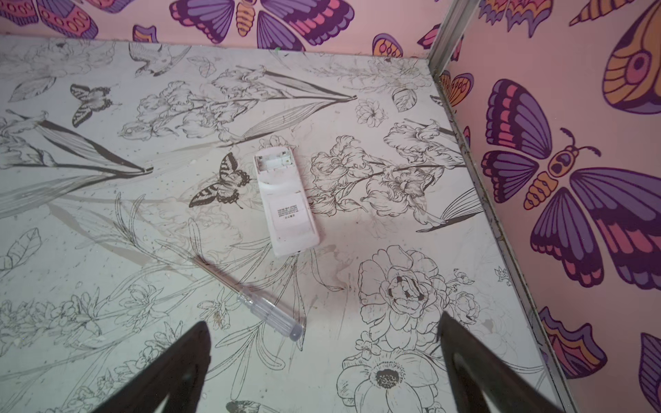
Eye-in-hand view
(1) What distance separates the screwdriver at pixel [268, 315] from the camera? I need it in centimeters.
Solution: 23.2 centimeters or so.
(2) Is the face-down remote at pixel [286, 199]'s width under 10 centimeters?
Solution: Yes
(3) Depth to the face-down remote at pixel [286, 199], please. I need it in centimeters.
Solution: The face-down remote at pixel [286, 199] sits about 29.3 centimeters away.
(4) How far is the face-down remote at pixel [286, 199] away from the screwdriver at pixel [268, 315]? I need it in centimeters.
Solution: My estimate is 12.4 centimeters.
